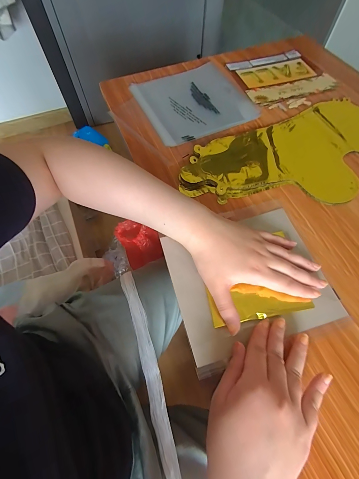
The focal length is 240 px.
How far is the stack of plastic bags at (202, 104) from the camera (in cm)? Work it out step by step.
Edge pixels: (130, 86), (259, 116)
Actual span ≈ 27.0 cm
Span in pixels = √((259 - 130)² + (116 - 86)²) = 132 px
Distance = focal length · actual span / span in pixels = 240 · 27.0 / 132 = 49.1 cm
